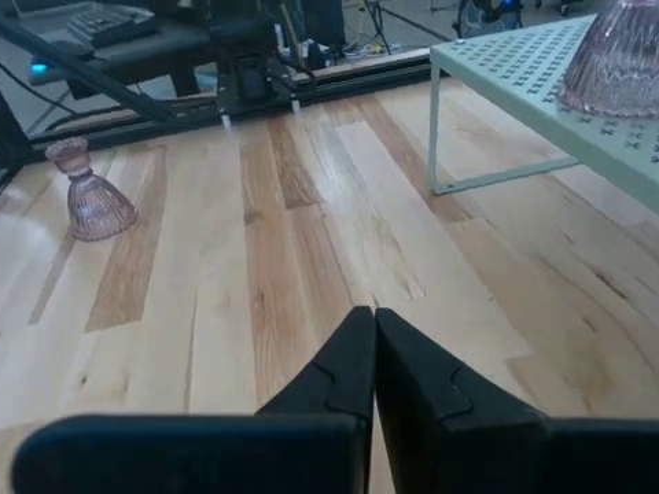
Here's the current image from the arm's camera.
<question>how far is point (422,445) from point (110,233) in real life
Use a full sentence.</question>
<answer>The real-world distance between point (110,233) and point (422,445) is approximately 46.3 centimetres.</answer>
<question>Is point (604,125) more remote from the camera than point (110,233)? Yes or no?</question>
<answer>No</answer>
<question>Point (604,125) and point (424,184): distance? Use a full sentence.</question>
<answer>Measured point to point, point (604,125) and point (424,184) are 24.4 centimetres apart.</answer>
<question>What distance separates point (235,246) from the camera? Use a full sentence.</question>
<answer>Point (235,246) is at a depth of 41.6 centimetres.</answer>
